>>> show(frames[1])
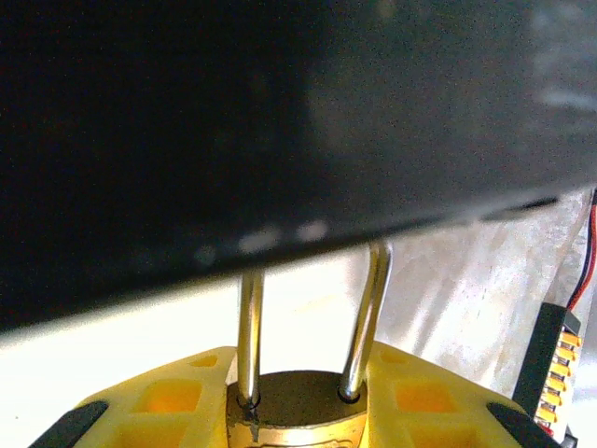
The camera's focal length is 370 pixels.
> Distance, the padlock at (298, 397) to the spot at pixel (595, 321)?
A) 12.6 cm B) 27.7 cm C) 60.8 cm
C
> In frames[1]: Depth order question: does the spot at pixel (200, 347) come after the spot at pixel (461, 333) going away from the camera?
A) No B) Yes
A
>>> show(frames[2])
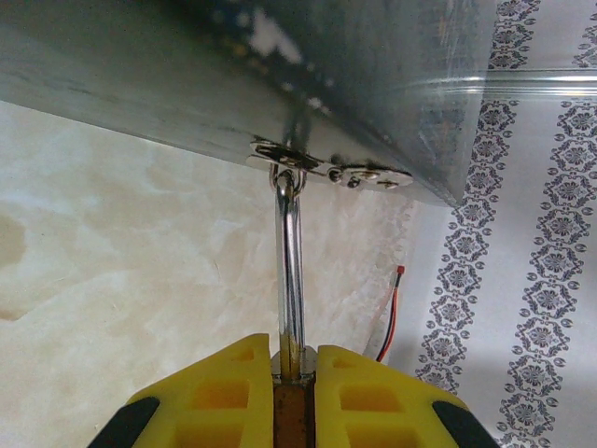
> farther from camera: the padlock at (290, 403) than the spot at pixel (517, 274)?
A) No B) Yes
A
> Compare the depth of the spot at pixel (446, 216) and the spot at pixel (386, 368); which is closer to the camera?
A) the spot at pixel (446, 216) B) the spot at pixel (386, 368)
B
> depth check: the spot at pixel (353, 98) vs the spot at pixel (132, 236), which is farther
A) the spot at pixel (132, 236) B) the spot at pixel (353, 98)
A
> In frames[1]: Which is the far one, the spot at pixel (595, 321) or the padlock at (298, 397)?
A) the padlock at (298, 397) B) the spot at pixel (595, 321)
B
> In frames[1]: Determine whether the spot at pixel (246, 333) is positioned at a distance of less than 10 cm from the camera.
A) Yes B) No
A
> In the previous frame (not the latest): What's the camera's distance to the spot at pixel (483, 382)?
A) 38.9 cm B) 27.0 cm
B
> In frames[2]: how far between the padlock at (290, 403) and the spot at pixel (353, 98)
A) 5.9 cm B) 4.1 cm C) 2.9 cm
A
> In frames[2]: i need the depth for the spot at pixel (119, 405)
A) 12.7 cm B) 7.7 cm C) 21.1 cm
A
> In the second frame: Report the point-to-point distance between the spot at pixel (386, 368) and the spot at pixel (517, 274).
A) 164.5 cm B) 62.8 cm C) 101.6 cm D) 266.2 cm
B
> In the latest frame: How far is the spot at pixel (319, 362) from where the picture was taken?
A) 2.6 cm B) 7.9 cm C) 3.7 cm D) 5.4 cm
B
